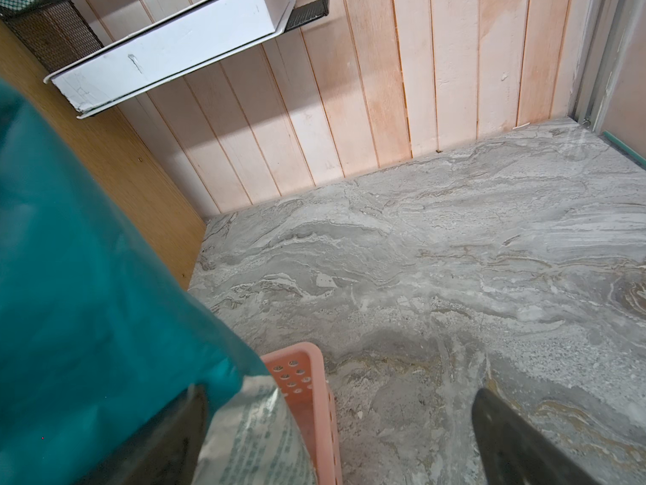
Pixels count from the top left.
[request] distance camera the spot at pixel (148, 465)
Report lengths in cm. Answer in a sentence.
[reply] The camera sees the spot at pixel (148, 465) at a depth of 6.9 centimeters.
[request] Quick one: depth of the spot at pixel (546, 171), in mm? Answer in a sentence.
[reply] The range from the camera to the spot at pixel (546, 171) is 388 millimeters.
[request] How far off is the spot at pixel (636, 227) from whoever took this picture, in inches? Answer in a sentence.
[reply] The spot at pixel (636, 227) has a depth from the camera of 11.5 inches.
